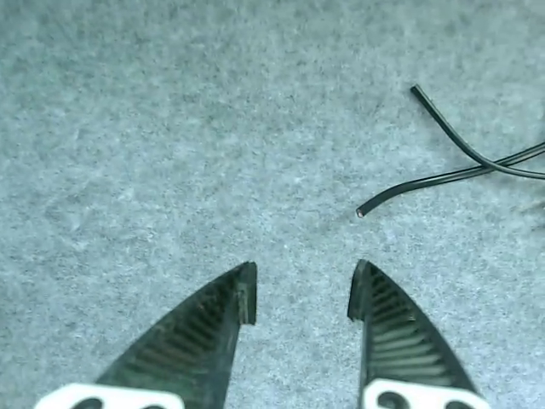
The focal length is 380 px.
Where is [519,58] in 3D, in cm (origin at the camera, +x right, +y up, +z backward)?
(12.3, 7.6, -20.0)

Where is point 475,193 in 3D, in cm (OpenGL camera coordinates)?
(11.0, 0.6, -21.9)

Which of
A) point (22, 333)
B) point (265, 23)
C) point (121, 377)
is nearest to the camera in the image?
point (121, 377)

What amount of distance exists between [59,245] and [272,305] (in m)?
0.130

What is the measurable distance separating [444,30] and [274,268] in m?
0.158

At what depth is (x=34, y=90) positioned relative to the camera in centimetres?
20.2

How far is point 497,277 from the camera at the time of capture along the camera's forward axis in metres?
0.232

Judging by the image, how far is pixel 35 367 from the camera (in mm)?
243

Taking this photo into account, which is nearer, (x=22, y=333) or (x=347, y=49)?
(x=347, y=49)

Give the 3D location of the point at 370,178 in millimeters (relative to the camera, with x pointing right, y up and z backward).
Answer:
(49, 15, -215)

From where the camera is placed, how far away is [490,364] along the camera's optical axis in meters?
0.247

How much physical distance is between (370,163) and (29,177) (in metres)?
0.189

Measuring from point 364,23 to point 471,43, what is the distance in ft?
0.186

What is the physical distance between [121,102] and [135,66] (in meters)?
0.021

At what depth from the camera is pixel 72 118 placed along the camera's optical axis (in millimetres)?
206

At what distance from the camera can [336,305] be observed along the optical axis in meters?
0.235

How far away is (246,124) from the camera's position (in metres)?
0.207

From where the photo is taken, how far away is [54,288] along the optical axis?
0.230m

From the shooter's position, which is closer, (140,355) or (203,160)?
(140,355)

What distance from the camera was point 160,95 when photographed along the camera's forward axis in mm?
203

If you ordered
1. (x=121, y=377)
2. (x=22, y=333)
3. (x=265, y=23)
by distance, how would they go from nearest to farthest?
1. (x=121, y=377)
2. (x=265, y=23)
3. (x=22, y=333)

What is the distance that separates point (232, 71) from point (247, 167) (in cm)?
5.1

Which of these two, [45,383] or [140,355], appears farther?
[45,383]
